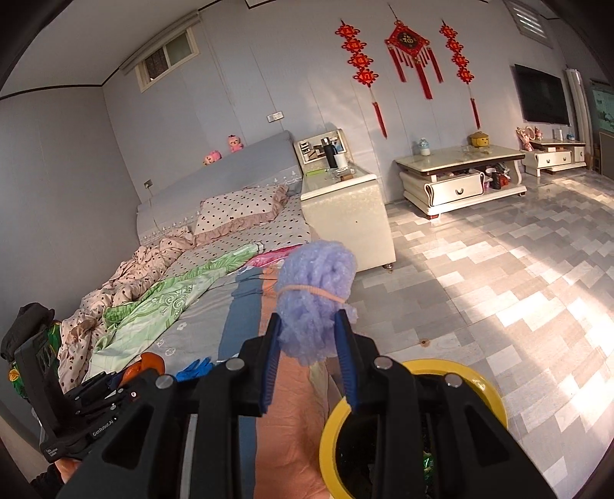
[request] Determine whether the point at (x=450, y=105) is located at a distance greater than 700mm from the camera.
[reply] Yes
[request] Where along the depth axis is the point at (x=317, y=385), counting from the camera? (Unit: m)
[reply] About 0.422m from the camera.
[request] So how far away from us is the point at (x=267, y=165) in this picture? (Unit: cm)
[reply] Somewhere near 194.7cm.
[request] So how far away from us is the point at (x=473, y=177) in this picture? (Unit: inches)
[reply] Its depth is about 61.2in.
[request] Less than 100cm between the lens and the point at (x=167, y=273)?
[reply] No
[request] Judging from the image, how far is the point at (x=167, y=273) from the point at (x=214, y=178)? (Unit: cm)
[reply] approx 104.4cm
